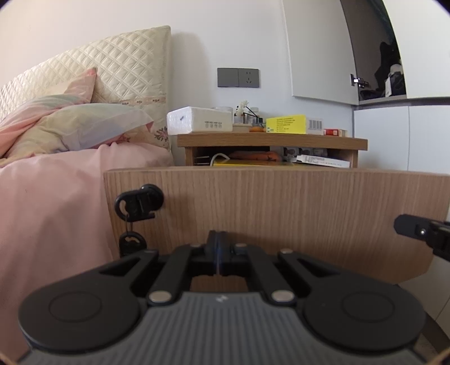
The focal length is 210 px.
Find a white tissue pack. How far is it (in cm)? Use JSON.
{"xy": [188, 119], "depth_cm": 41.6}
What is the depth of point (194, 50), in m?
0.74
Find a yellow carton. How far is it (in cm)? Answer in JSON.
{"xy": [296, 124], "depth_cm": 40.6}
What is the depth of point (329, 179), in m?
0.15
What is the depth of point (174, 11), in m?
0.68
